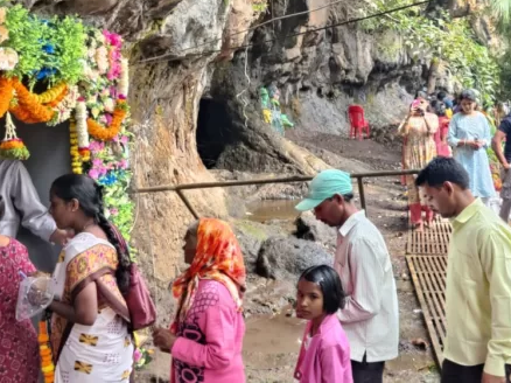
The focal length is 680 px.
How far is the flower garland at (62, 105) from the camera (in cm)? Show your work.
Edge pixels: (77, 85), (50, 125)
Actual size ≈ 31.0 cm
Size in pixels = √((77 - 50)² + (125 - 85)²) = 48 px
Distance = focal length × actual size / size in pixels = 680 × 31.0 / 48 = 439.2 cm
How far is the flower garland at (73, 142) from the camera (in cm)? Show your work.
Edge pixels: (73, 117), (76, 173)
Actual size ≈ 38.8 cm
Size in pixels = √((76 - 73)² + (173 - 117)²) = 56 px
Distance = focal length × actual size / size in pixels = 680 × 38.8 / 56 = 471.1 cm
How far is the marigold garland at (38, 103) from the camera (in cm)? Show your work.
Edge pixels: (13, 88), (69, 88)
Actual size ≈ 33.3 cm
Size in pixels = 69 - 13 = 56 px
Distance = focal length × actual size / size in pixels = 680 × 33.3 / 56 = 404.4 cm
